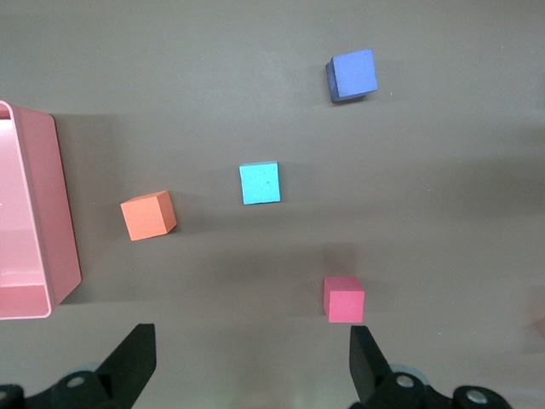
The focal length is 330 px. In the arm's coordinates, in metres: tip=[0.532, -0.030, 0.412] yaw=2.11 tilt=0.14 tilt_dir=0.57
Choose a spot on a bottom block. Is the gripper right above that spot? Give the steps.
Bottom block: pixel (343, 291)
Spot straight below the gripper: (267, 195)
Error right in the image ≈ 0.123 m
Error up in the image ≈ -0.167 m
Image right, in the arm's axes = (cos(yaw), sin(yaw)) = (cos(2.11), sin(2.11)) = (-0.513, 0.858)
Image up, in the arm's axes = (-sin(yaw), cos(yaw)) = (-0.858, -0.513)
Move = error right · image right + error up · image up = 0.123 · (-0.513, 0.858) + (-0.167) · (-0.858, -0.513) = (0.080, 0.191) m
Target = tip + move = (0.532, -0.030) + (0.080, 0.191) = (0.612, 0.161) m
Length of the move = √(0.080² + 0.191²) = 0.207 m
Lined up (within 0.02 m)? 0.207 ≥ 0.02, so no
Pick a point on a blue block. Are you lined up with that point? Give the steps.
Blue block: pixel (260, 181)
Spot straight below the gripper: (267, 195)
Error right in the image ≈ -0.010 m
Error up in the image ≈ 0.022 m
Image right, in the arm's axes = (cos(yaw), sin(yaw)) = (cos(2.11), sin(2.11)) = (-0.513, 0.858)
Image up, in the arm's axes = (-sin(yaw), cos(yaw)) = (-0.858, -0.513)
Move = error right · image right + error up · image up = -0.010 · (-0.513, 0.858) + 0.022 · (-0.858, -0.513) = (-0.014, -0.020) m
Target = tip + move = (0.532, -0.030) + (-0.014, -0.020) = (0.518, -0.050) m
Length of the move = √((-0.014)² + (-0.020)²) = 0.024 m
Lined up (within 0.02 m)? 0.024 ≥ 0.02, so no
